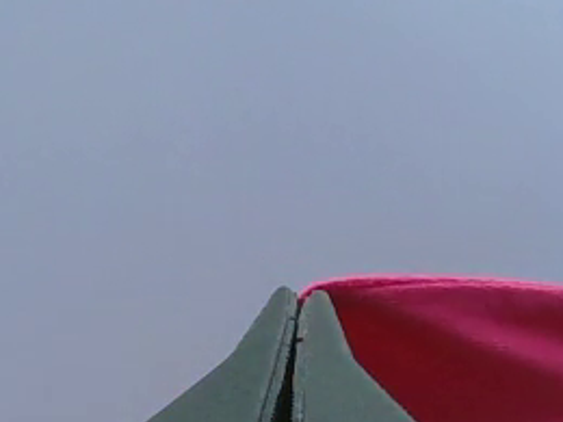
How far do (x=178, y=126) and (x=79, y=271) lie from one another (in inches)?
6.85

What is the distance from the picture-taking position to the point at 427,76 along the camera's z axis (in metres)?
0.96

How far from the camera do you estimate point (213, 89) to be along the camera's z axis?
87.8 cm

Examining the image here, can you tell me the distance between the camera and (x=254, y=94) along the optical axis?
892mm

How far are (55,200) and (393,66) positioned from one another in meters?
0.39

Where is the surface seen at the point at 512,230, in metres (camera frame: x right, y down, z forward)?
(0.266, 0.023, 0.964)

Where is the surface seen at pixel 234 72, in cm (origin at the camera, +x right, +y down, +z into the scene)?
(-4.8, -14.4, 88.9)

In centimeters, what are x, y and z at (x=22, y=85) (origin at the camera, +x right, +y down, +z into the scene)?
(-24.6, -12.0, 82.2)

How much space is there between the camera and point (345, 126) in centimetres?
91.9

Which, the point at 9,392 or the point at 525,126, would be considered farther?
the point at 525,126

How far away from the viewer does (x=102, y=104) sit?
0.84 metres

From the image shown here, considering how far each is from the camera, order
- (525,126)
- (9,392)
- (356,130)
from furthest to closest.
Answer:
(525,126), (356,130), (9,392)

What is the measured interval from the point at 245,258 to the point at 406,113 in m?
0.25

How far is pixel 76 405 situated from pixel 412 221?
395mm

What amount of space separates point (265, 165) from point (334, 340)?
770mm

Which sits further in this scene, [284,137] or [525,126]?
[525,126]

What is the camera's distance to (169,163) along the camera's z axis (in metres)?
0.85

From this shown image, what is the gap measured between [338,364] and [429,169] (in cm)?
85.3

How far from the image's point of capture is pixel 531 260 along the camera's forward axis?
3.172 ft

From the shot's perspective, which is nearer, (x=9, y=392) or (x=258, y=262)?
(x=9, y=392)

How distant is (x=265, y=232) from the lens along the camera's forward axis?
0.88 meters

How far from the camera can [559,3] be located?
1036mm

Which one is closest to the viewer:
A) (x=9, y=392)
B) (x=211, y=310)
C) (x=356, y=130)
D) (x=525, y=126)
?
(x=9, y=392)
